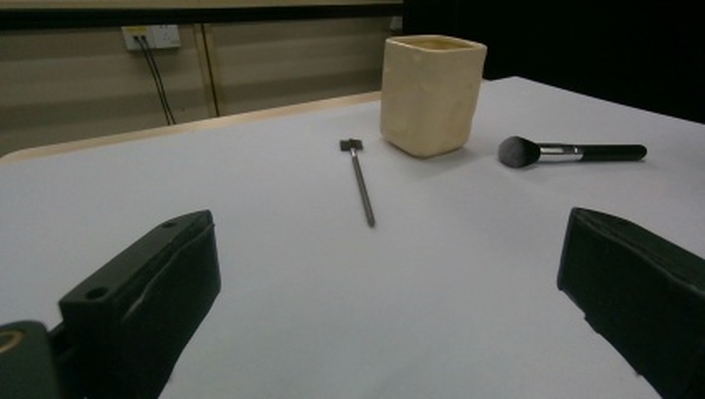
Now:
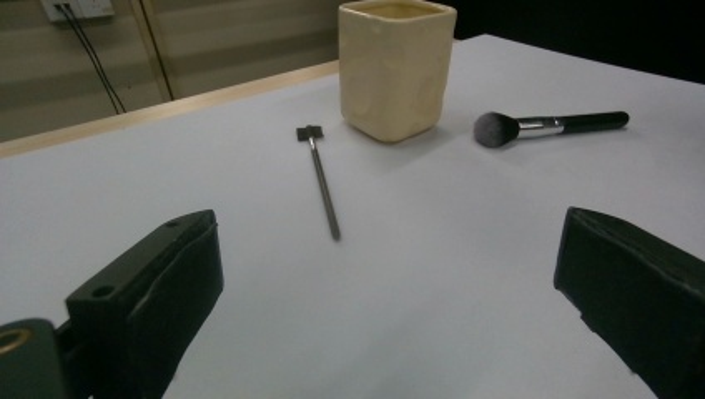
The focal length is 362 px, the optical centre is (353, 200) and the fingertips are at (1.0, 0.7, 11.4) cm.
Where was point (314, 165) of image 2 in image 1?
[354, 170]
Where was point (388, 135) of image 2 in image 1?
[420, 150]
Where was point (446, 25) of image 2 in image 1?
[477, 58]
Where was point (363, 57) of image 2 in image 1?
[403, 81]
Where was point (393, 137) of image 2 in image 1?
[425, 152]
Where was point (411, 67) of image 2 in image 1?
[445, 91]
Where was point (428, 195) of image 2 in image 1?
[453, 200]
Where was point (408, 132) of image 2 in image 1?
[438, 149]
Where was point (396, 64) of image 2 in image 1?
[432, 87]
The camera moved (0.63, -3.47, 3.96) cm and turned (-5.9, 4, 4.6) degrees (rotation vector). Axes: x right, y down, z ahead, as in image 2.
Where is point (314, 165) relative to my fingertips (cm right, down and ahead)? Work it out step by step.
Match in image 1: (354, 170)
Lens distortion: small
Without the rotation = (354, 170) rotated by (5.9, -4, -4.6) degrees = (325, 133)
Parallax in y = 133 − 165 = -32 px
Pixels from centre = 133 − 200 = -67 px
Depth = (focal length × move down − pixels from centre × move ahead) ÷ parallax = (362 × (-3.47) − (-67) × 3.96) ÷ (-32) = (-1256.14 − (-265.32)) ÷ (-32) = -990.82 ÷ (-32) = 31.0 cm
Right of the camera = (x − centre x) × depth ÷ focal length = (314 − 353) × 31.0 ÷ 362 = -3.3 cm
Down from the camera = (y − centre y) × depth ÷ focal length = (165 − 200) × 31.0 ÷ 362 = -3.0 cm
From the fingertips = (right, down, depth) − fingertips = (-3.3, -3.0, 31.0) − (1.0, 0.7, 11.4) = (-4.3, -3.7, 19.6) cm
Between the fingers? no
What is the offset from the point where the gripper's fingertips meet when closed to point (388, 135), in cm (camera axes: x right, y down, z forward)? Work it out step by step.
Match in image 1: (420, 150)
Lens distortion: small
Without the rotation = (420, 150) rotated by (5.9, -4, -4.6) degrees = (389, 108)
Parallax in y = 108 − 135 = -27 px
Pixels from centre = 108 − 200 = -92 px
Depth = (focal length × move down − pixels from centre × move ahead) ÷ parallax = (362 × (-3.47) − (-92) × 3.96) ÷ (-27) = (-1256.14 − (-364.32)) ÷ (-27) = -891.82 ÷ (-27) = 33.0 cm
Right of the camera = (x − centre x) × depth ÷ focal length = (388 − 353) × 33.0 ÷ 362 = 3.2 cm
Down from the camera = (y − centre y) × depth ÷ focal length = (135 − 200) × 33.0 ÷ 362 = -5.9 cm
From the fingertips = (right, down, depth) − fingertips = (3.2, -5.9, 33.0) − (1.0, 0.7, 11.4) = (2.2, -6.6, 21.6) cm
Between the fingers? no
